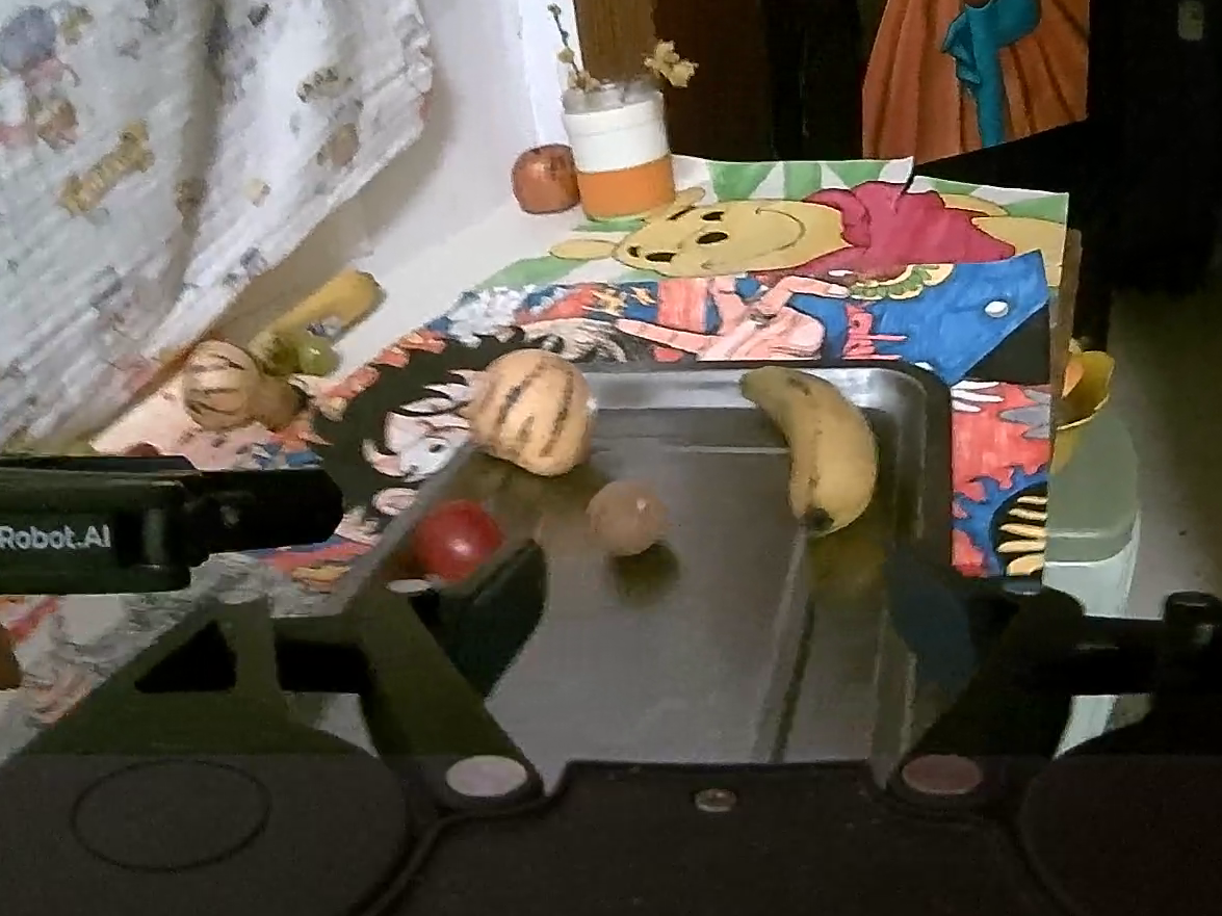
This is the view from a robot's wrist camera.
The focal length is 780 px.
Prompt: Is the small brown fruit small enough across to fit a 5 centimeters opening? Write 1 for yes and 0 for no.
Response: 1

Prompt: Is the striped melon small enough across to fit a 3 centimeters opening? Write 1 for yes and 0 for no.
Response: 0

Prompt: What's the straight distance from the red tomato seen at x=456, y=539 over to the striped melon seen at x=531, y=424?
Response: They're about 5.9 centimeters apart.

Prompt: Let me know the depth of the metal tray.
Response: About 23.2 centimeters from the camera.

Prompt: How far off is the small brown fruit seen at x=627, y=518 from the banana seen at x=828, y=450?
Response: Approximately 7.4 centimeters.

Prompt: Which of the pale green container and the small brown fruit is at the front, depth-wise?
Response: the small brown fruit

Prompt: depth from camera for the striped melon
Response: Roughly 30.0 centimeters from the viewpoint.

